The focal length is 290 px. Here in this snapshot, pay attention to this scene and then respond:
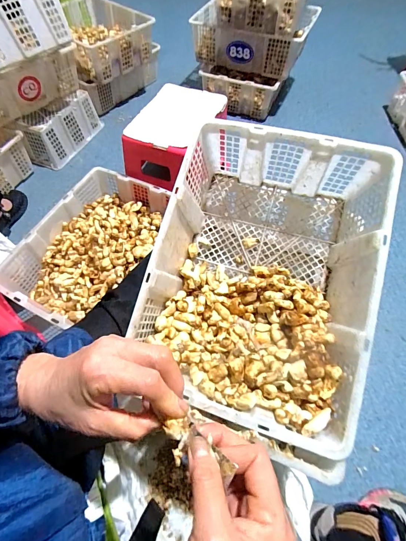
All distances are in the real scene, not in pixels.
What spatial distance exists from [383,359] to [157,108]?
914 mm

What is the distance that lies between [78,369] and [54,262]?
693 mm

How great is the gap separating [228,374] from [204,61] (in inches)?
49.97

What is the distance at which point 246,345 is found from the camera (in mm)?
522

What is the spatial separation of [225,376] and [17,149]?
1006 mm

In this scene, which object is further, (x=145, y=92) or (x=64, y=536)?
(x=145, y=92)

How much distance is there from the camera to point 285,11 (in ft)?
2.928

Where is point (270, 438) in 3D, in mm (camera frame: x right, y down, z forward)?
(92, 232, 441)

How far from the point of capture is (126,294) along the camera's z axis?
558mm

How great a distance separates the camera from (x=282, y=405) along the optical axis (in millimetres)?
462

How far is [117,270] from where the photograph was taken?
80.3cm

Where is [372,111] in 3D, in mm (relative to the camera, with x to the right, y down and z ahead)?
(739, -701, 1270)

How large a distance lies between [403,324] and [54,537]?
0.898m

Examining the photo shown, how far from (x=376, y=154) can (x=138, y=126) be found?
589 millimetres

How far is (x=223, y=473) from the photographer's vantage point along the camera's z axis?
0.217 m

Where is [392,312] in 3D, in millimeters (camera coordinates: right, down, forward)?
(514, 109, 852)

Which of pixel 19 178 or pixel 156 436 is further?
pixel 19 178

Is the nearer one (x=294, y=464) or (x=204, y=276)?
(x=294, y=464)

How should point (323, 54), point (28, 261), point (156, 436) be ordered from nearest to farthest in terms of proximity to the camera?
point (156, 436), point (28, 261), point (323, 54)

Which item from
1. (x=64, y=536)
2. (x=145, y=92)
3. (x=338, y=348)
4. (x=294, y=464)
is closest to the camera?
(x=64, y=536)

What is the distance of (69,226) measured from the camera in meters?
0.843

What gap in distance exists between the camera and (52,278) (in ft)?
2.654

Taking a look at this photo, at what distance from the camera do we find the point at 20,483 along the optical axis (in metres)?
0.198
